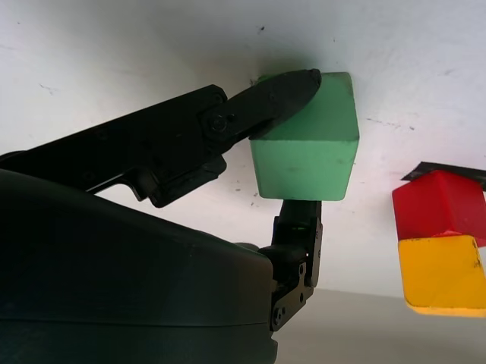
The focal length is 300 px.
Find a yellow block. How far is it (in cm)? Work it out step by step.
Pixel: (443, 273)
Edge pixels: (440, 237), (445, 314)
Apparent size = sqrt((445 - 440)^2 + (314 - 237)^2) = 77 px
True size ≈ 5.0 cm
Depth = focal length * true size / apparent size = 300 * 5.0 / 77 = 19.5 cm
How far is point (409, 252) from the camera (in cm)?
21.3
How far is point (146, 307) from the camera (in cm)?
5.9
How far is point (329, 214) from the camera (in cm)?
31.9
